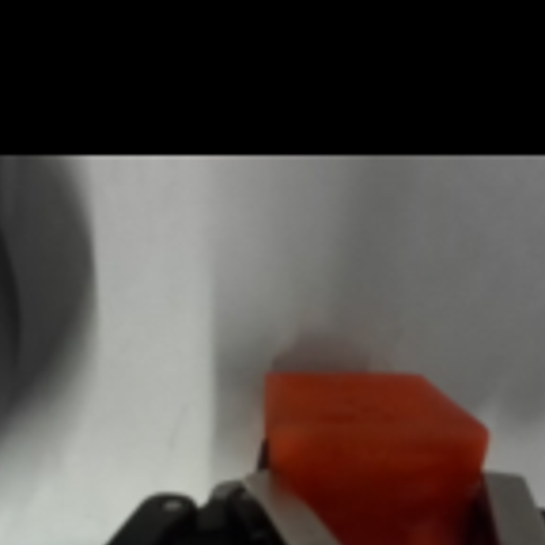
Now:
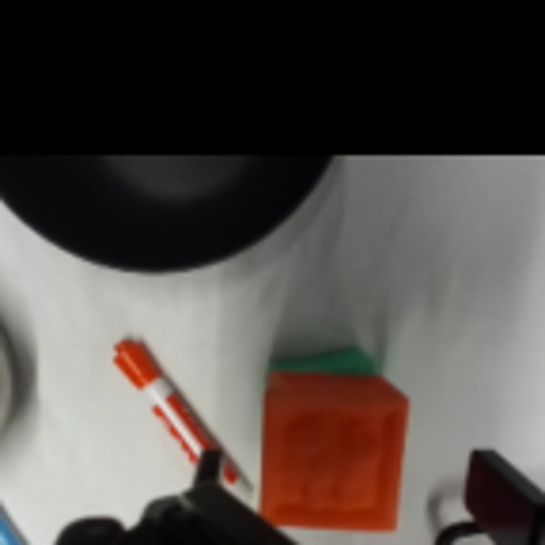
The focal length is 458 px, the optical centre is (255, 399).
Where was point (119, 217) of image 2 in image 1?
out of view
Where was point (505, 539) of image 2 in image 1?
on the gripper
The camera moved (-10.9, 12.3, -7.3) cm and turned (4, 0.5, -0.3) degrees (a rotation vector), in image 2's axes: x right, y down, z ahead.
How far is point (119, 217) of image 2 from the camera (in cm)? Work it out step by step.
Match in image 1: out of view, so can't triangulate
Depth by eye: about 23.7 cm
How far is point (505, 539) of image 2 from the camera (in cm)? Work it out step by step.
Match in image 1: it moves with the camera, so can't triangulate
Depth by eye: about 12.7 cm
